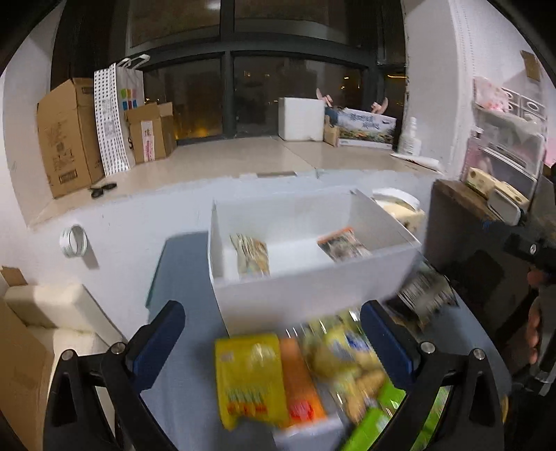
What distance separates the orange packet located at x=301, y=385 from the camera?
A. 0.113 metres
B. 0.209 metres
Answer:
B.
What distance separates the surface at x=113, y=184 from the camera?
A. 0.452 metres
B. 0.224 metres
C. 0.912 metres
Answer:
A.
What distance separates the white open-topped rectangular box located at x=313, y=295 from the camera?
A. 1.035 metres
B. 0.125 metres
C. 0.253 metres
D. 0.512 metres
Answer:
C.
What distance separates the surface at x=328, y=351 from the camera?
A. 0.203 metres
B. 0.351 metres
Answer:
A.
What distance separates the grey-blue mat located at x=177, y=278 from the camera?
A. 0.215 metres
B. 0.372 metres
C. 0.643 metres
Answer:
B.
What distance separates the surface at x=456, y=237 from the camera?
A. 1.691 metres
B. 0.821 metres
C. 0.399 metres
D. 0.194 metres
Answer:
B.
